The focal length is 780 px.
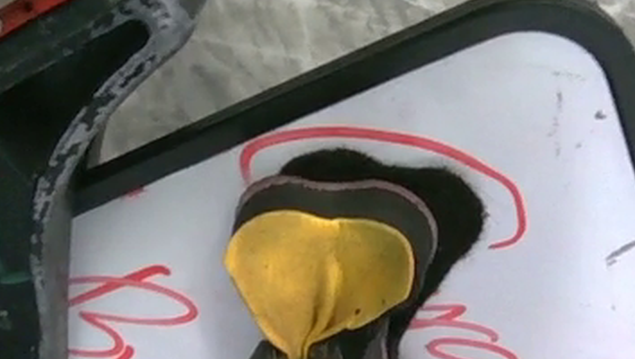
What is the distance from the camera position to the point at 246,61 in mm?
319

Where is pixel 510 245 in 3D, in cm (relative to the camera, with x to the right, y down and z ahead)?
(3.7, 1.3, 14.8)

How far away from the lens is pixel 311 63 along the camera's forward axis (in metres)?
0.328

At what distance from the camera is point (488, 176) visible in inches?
5.51

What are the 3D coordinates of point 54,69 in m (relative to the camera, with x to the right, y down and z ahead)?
(-0.036, -0.015, 0.111)

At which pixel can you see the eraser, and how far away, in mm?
(318, 273), 133 mm

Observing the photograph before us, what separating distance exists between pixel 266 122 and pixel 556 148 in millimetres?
51

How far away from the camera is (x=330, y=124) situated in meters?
0.136

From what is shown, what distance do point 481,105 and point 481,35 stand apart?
1.2cm

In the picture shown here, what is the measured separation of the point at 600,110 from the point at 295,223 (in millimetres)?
55

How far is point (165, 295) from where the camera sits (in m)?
0.161

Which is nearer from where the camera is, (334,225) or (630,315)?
(334,225)

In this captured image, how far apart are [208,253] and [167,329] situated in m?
0.025

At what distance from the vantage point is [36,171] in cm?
12.0

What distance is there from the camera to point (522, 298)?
0.155 metres

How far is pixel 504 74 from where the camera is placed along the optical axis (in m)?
0.130
